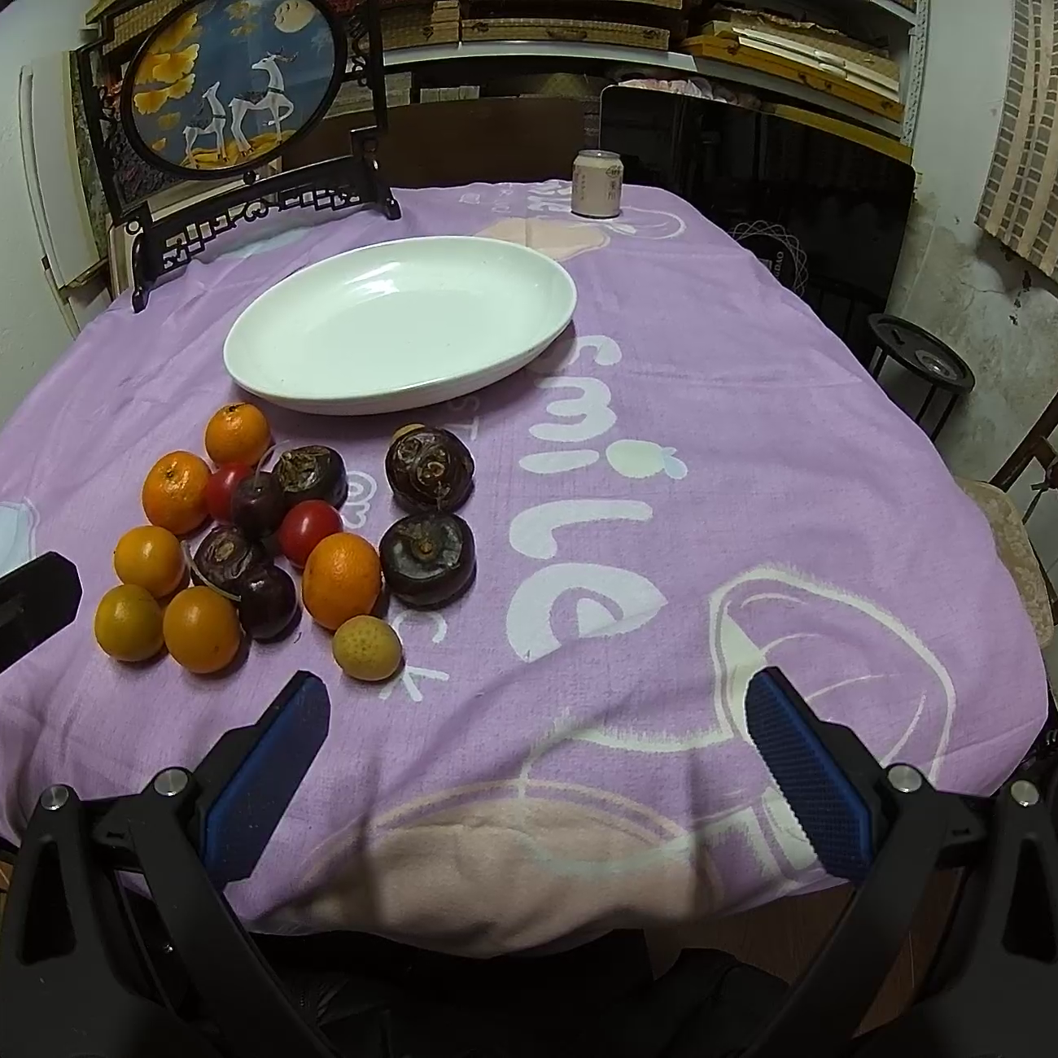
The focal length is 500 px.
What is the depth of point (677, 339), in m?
0.339
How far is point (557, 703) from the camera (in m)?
0.169
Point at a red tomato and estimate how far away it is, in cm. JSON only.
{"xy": [309, 519], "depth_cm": 20.2}
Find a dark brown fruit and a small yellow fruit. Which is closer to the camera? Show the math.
Dark brown fruit: pixel (426, 553), depth ≈ 19.8 cm
Small yellow fruit: pixel (368, 648), depth ≈ 17.2 cm
Depths: 17.2 < 19.8
Answer: small yellow fruit
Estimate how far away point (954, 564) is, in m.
0.206
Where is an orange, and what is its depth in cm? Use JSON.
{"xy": [341, 574], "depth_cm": 17.9}
